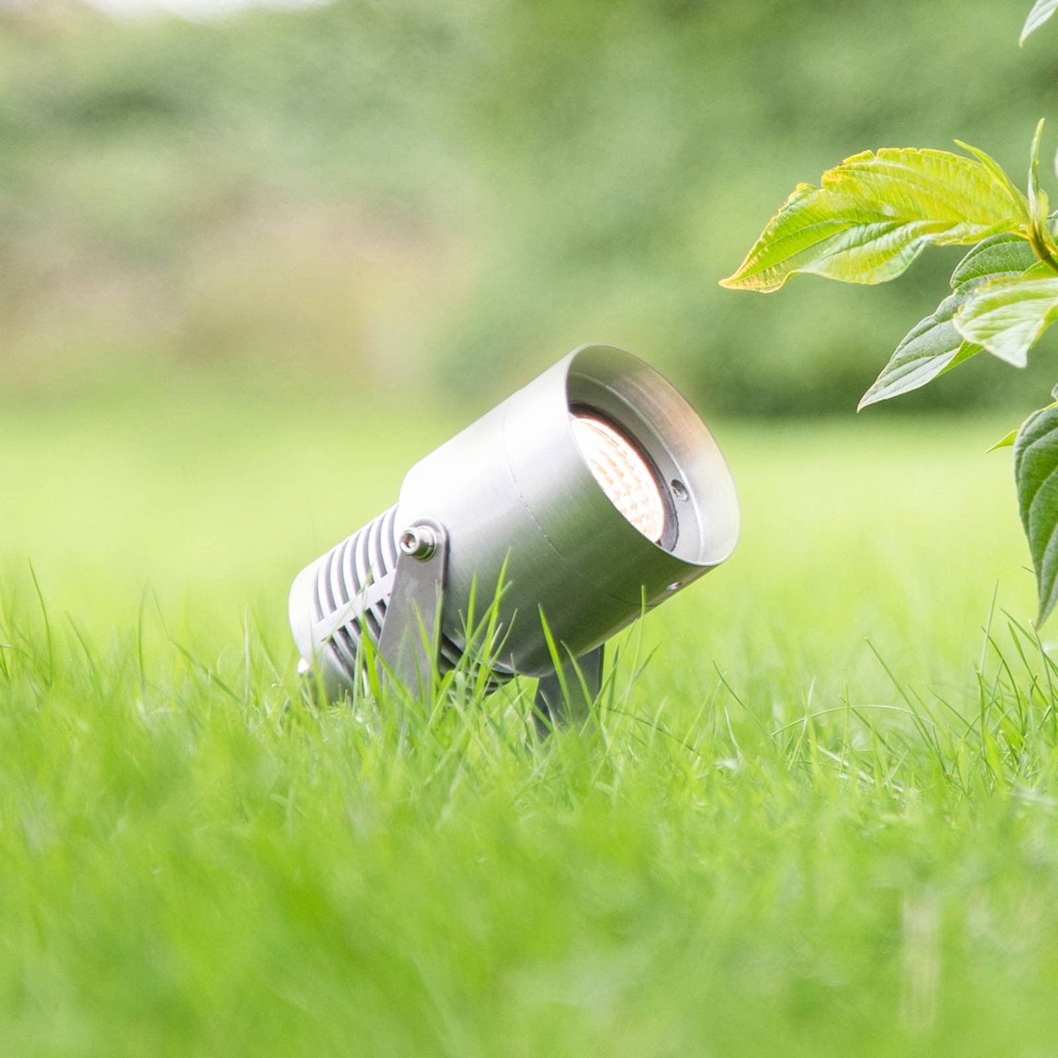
The stainless steel light housing seen at (528, 526) is approximately 9 cm in width.
The estimate for the length of the lamp lens seen at (621, 473) is 5 cm.
The longest side of the green leaf seen at (881, 218) is approximately 8 cm.
Measured from the camera, the lamp lens seen at (621, 473) is 61 cm away.
